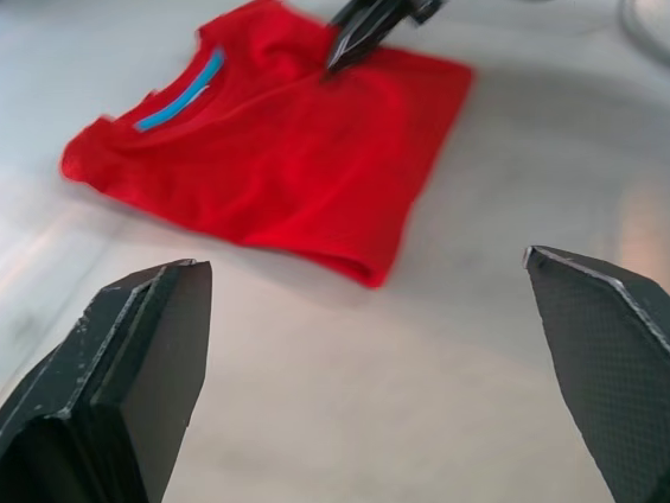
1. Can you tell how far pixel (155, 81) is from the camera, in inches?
14.4
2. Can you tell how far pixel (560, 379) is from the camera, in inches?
3.6
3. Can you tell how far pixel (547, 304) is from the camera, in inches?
3.8
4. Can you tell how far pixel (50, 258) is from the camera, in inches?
10.5
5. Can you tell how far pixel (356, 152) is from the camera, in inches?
12.3
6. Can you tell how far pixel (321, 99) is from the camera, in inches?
13.7
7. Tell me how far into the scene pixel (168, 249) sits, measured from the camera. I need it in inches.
10.6
